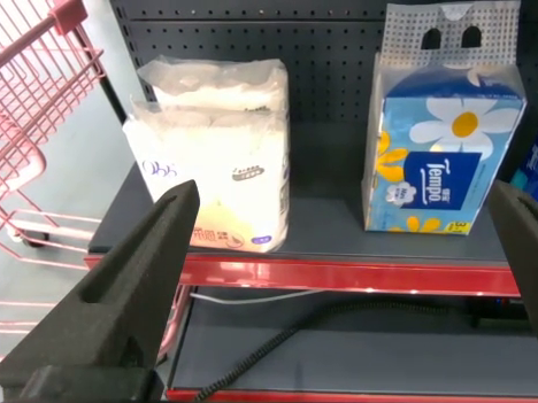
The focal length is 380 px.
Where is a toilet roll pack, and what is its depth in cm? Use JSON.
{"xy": [207, 137], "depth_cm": 38.7}
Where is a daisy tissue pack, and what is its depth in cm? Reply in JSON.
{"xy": [447, 98], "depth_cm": 35.1}
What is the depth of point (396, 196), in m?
0.443
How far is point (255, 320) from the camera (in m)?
0.845
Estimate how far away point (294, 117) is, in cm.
65.2
